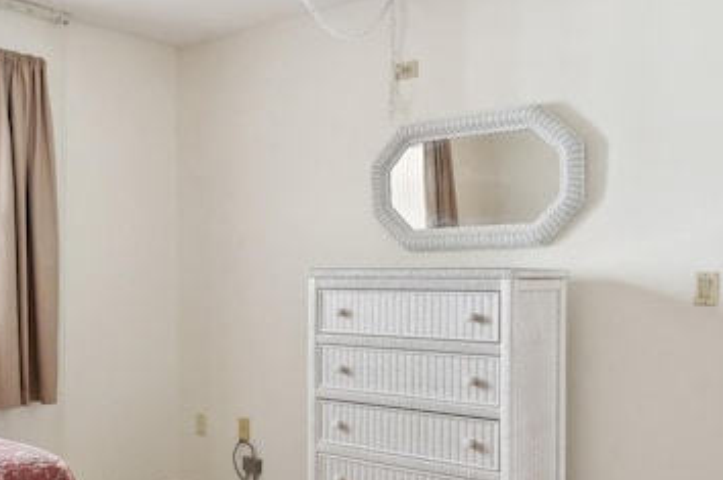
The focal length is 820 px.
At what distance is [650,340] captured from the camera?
2972mm

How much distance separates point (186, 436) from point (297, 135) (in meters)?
1.69

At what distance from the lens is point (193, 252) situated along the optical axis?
14.0 feet

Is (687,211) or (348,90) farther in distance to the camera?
(348,90)

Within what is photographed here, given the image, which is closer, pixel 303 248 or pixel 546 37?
pixel 546 37

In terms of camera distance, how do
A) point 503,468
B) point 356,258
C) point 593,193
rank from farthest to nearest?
1. point 356,258
2. point 593,193
3. point 503,468

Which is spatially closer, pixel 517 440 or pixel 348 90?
pixel 517 440

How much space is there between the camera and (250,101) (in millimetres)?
4101

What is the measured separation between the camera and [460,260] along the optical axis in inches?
133

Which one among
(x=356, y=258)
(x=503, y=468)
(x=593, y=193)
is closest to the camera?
(x=503, y=468)

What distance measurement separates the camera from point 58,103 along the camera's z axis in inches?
149

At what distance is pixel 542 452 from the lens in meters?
2.85

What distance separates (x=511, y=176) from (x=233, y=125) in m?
1.55

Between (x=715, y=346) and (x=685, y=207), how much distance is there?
47 cm

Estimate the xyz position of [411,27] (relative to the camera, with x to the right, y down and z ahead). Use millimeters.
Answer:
(201, -894, 3596)

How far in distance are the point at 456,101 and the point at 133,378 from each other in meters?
2.09

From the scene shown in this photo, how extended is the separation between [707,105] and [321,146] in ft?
5.29

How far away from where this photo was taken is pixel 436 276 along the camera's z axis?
2826mm

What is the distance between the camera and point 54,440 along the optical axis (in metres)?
3.65

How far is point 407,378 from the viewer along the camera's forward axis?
2.87 meters

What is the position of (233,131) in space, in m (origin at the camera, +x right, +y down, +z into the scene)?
(-0.65, -0.55, 4.16)

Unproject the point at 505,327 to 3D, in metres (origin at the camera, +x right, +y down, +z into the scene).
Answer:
(0.45, 0.28, 2.65)

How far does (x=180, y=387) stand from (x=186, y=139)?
1324 millimetres
